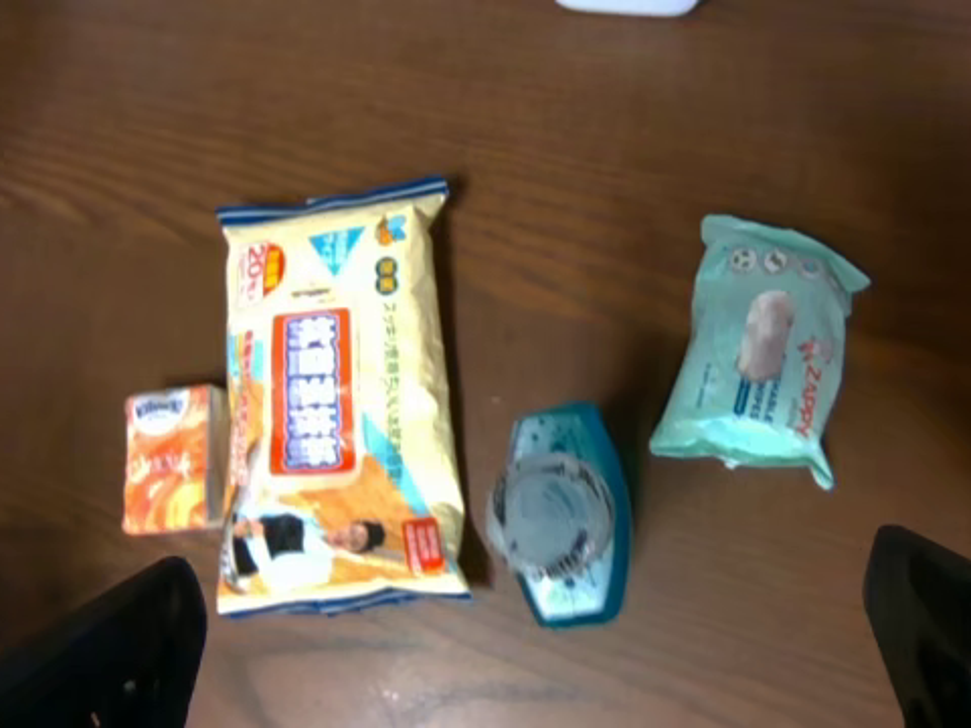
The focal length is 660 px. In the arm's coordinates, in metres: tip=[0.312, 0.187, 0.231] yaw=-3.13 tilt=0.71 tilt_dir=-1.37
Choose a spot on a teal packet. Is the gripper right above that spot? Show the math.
Teal packet: pixel (757, 383)
Spot straight below the gripper: (595, 560)
Error right in the image ~ 0.077 m
Error up in the image ~ 0.079 m
Image right, in the arm's axes = (cos(yaw), sin(yaw)) = (cos(-3.13), sin(-3.13)) = (-1.000, -0.012)
Image up, in the arm's axes = (-sin(yaw), cos(yaw)) = (0.012, -1.000)
Move = error right * image right + error up * image up = 0.077 * (-1.000, -0.012) + 0.079 * (0.012, -1.000) = (-0.076, -0.080) m
New position = tip + move = (0.312, 0.187) + (-0.076, -0.080) = (0.236, 0.107) m
Distance to move = sqrt((-0.076)**2 + (-0.080)**2) = 0.110 m
Lined up (within 0.02 m)? 0.110 >= 0.02, so no
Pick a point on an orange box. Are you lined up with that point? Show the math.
Orange box: pixel (179, 417)
Spot straight below the gripper: (595, 560)
Error right in the image ~ -0.213 m
Error up in the image ~ 0.070 m
Image right, in the arm's axes = (cos(yaw), sin(yaw)) = (cos(-3.13), sin(-3.13)) = (-1.000, -0.012)
Image up, in the arm's axes = (-sin(yaw), cos(yaw)) = (0.012, -1.000)
Move = error right * image right + error up * image up = -0.213 * (-1.000, -0.012) + 0.070 * (0.012, -1.000) = (0.214, -0.067) m
New position = tip + move = (0.312, 0.187) + (0.214, -0.067) = (0.526, 0.120) m
Distance to move = sqrt(0.214**2 + (-0.067)**2) = 0.224 m
Lined up (within 0.02 m)? 0.224 >= 0.02, so no
